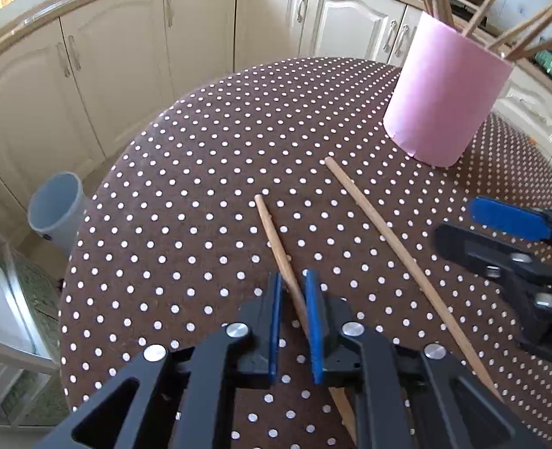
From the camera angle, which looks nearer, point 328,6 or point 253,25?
point 328,6

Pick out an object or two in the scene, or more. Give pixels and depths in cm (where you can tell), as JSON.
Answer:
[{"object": "white chair", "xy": [2, 352]}, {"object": "brown polka-dot table", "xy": [185, 189], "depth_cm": 15.4}, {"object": "grey bin", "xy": [54, 211]}, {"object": "pink holder", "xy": [445, 94], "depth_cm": 14.6}]

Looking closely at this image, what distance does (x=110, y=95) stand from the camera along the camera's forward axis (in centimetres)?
80.0

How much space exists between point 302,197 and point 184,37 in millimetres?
1172

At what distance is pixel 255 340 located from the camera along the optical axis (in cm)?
8.1

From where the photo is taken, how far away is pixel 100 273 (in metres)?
0.121

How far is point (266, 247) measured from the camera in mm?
139

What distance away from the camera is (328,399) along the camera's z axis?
0.330ft

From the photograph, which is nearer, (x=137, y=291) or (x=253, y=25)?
(x=137, y=291)

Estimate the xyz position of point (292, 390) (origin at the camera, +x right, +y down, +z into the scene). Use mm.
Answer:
(6, 73, 102)

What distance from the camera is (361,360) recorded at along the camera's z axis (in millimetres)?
66

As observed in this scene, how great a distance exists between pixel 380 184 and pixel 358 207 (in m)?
0.029

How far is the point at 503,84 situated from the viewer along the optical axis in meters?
0.116

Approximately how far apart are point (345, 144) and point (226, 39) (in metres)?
1.326

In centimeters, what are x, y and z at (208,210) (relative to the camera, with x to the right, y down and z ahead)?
(-3.8, -0.8, 14.8)

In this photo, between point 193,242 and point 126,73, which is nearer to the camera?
point 193,242

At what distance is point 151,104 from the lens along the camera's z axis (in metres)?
1.017

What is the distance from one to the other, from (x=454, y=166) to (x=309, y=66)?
0.605 ft
